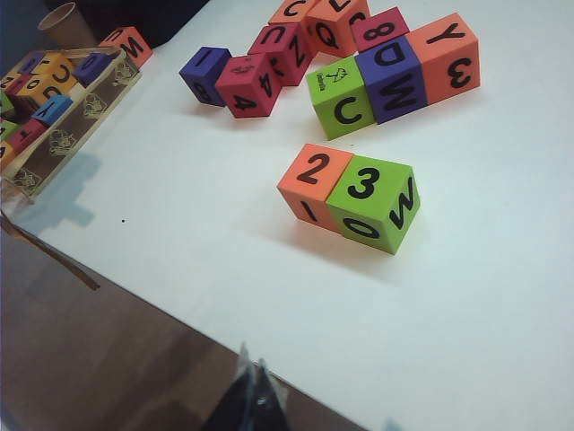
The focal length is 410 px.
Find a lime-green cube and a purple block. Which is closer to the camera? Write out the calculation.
Lime-green cube: pixel (373, 202), depth ~ 29.6 cm
Purple block: pixel (391, 71), depth ~ 36.6 cm
Compare the depths: 29.6 < 36.6
Closer to the camera: lime-green cube
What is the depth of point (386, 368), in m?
0.278
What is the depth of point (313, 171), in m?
0.334
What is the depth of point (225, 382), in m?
1.132
